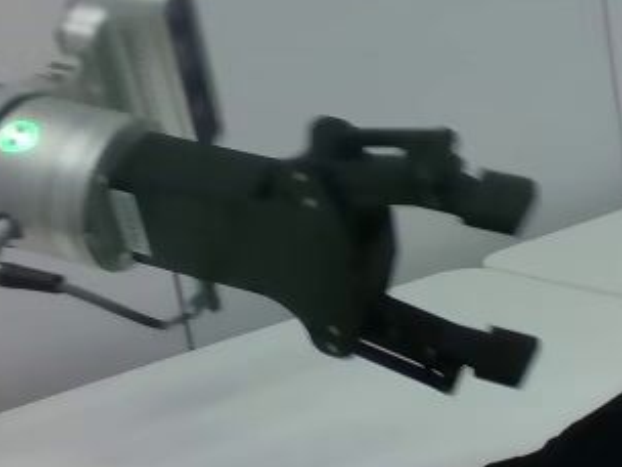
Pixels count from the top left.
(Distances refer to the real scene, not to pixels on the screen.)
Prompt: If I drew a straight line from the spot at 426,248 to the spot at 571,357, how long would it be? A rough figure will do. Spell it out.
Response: thirty centimetres

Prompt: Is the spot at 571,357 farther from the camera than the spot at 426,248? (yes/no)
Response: no

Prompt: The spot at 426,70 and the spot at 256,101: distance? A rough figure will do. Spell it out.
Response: fourteen centimetres

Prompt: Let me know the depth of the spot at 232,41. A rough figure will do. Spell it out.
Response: eighty-eight centimetres

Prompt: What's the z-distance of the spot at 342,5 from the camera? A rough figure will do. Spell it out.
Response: ninety-one centimetres

